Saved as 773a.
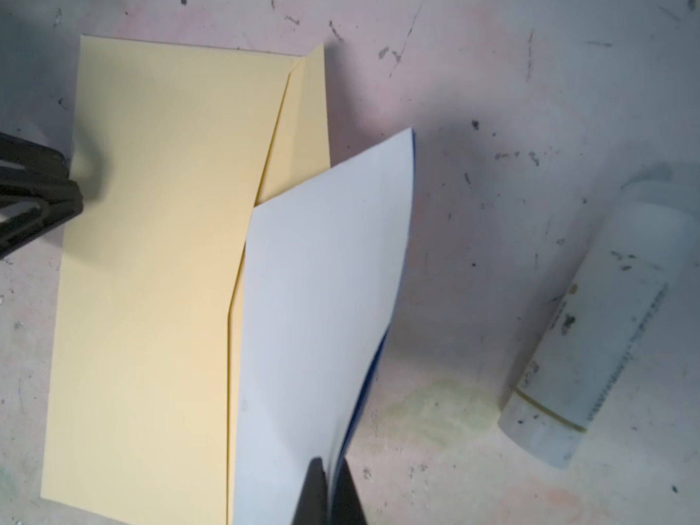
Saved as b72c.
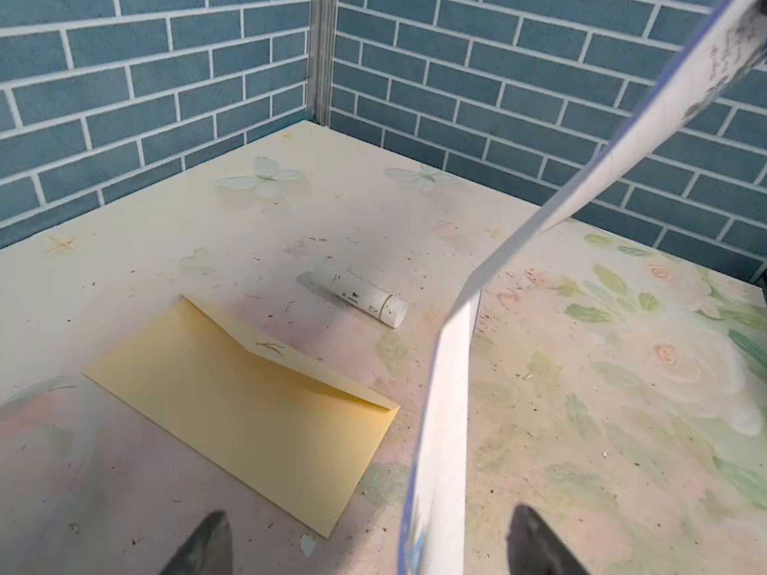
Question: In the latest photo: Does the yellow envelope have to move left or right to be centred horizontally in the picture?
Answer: right

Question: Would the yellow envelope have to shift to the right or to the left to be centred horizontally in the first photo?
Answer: right

